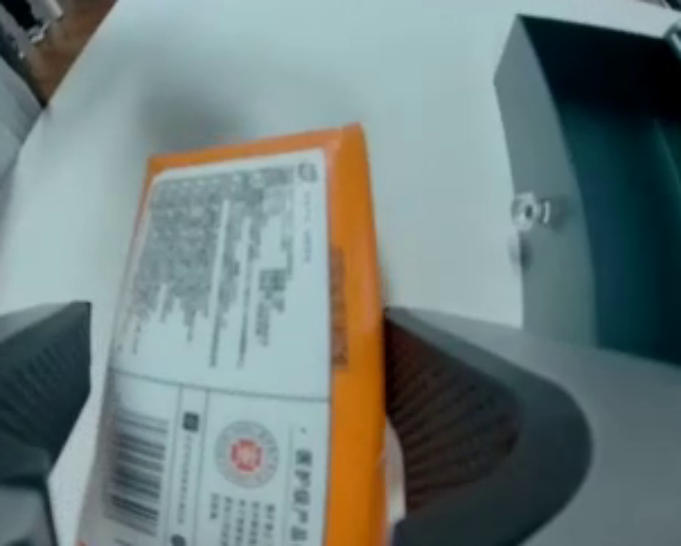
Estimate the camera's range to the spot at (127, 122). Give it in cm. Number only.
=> 20
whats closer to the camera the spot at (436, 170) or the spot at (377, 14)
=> spot at (436, 170)
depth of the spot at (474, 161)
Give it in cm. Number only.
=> 20
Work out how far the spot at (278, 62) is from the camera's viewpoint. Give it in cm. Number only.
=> 21
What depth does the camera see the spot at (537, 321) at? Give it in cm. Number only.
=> 15
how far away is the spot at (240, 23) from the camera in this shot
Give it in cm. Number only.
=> 23
